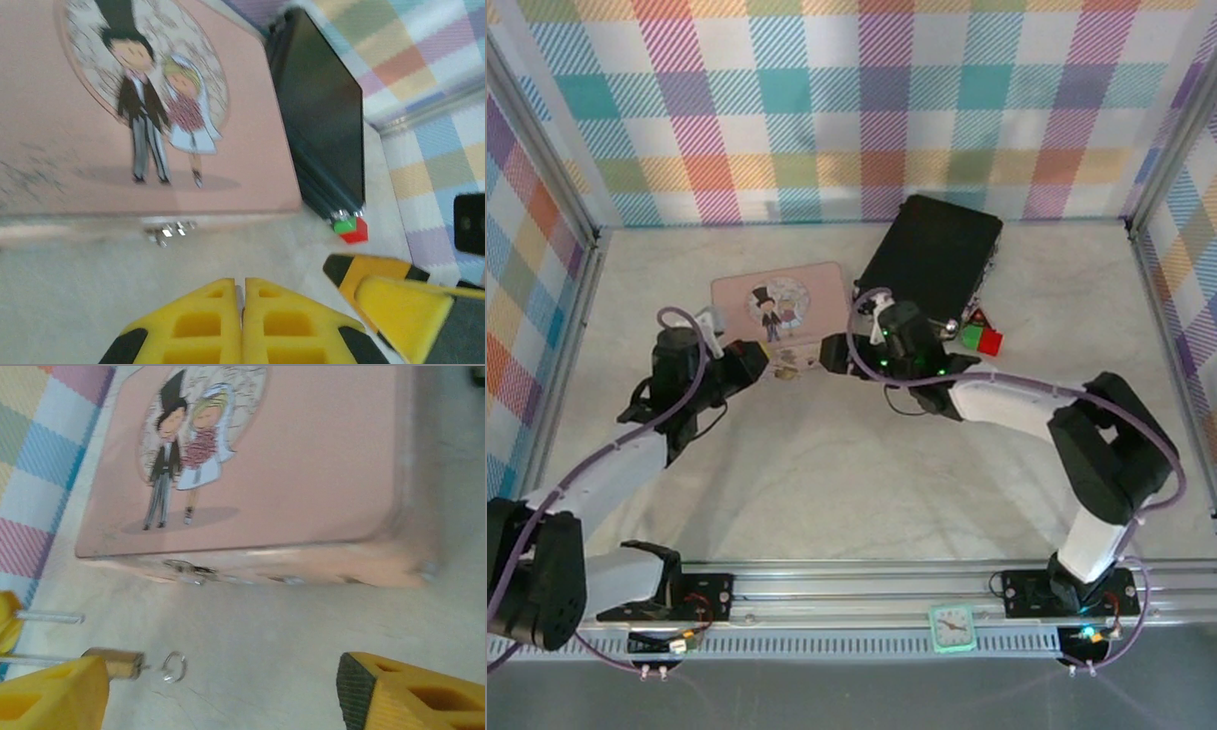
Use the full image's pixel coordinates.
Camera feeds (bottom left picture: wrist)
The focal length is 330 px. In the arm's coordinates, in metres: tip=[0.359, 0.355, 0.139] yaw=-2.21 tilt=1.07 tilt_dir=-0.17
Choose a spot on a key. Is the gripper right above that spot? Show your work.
Key: at (172, 666)
Spot straight below the gripper: (364, 684)
Gap right in the image ≈ -0.156 m
Gap up in the image ≈ 0.020 m
Image right, in the arm's axes = (cos(yaw), sin(yaw)) = (cos(-2.21), sin(-2.21)) = (-0.597, -0.803)
Image up, in the arm's axes = (-sin(yaw), cos(yaw)) = (0.803, -0.597)
Move = gap right × image right + gap up × image up = -0.156 × (-0.597, -0.803) + 0.020 × (0.803, -0.597) = (0.109, 0.113) m
New position = tip + move = (0.359, 0.355) + (0.109, 0.113) = (0.468, 0.468) m
Distance to move = √(0.109² + 0.113²) = 0.157 m
Lined up (within 0.02 m)? 0.157 ≥ 0.02, so no
